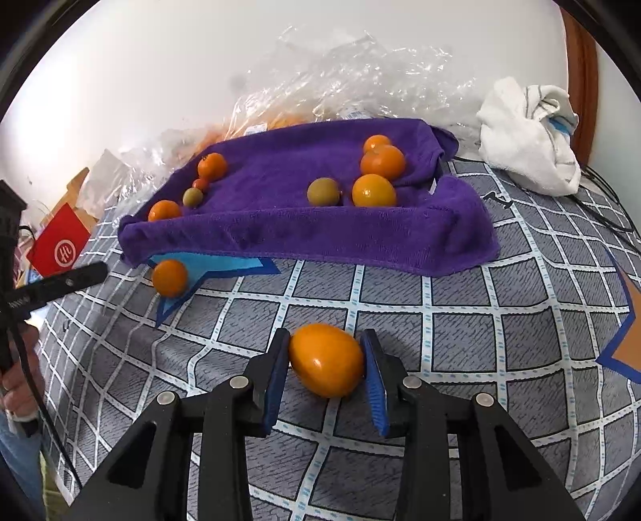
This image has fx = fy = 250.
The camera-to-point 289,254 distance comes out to 175 millimeters.
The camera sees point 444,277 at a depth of 142 millimeters.
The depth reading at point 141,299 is 183 millimeters.
